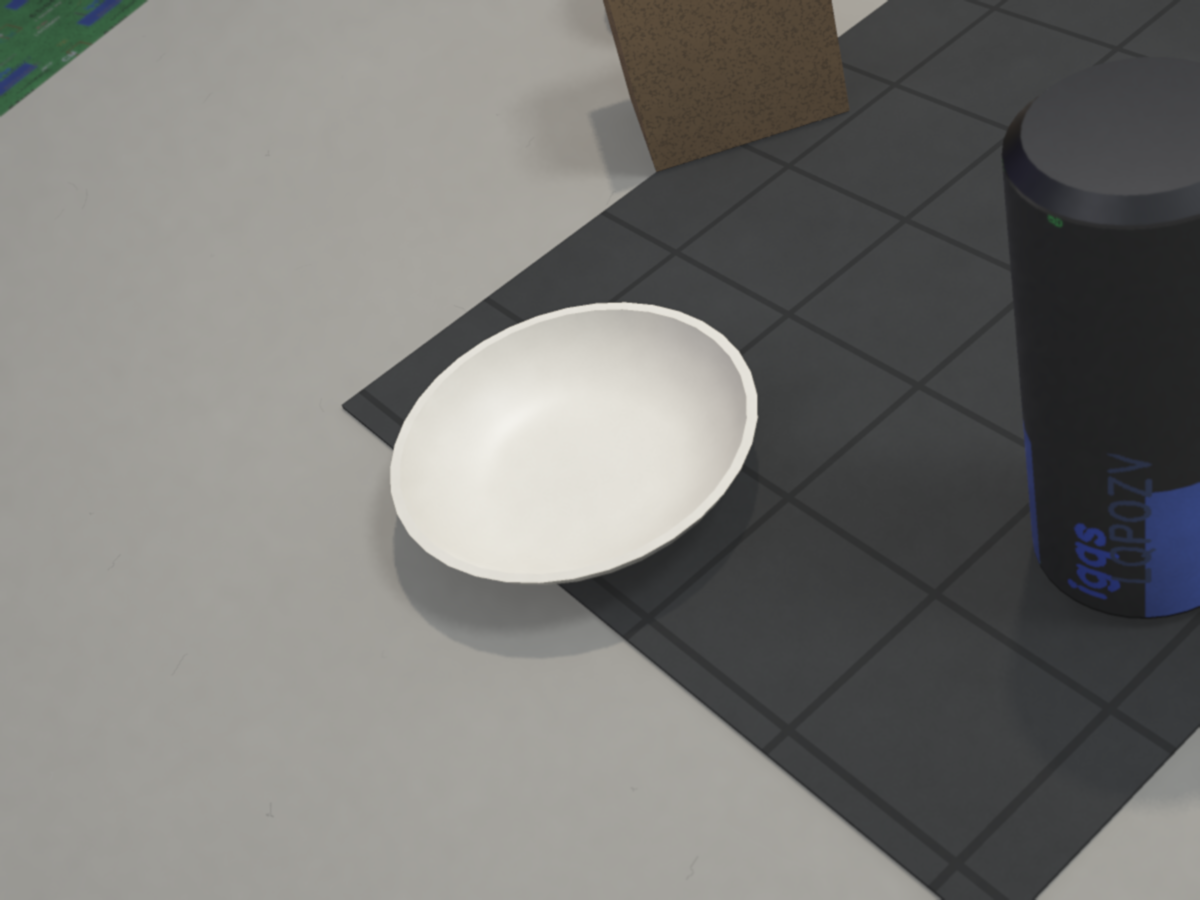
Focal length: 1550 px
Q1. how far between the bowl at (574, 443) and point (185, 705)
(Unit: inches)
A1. 5.4 in

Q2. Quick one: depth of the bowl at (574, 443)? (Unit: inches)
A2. 18.7 in

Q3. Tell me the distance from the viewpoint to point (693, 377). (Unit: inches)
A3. 18.5 in

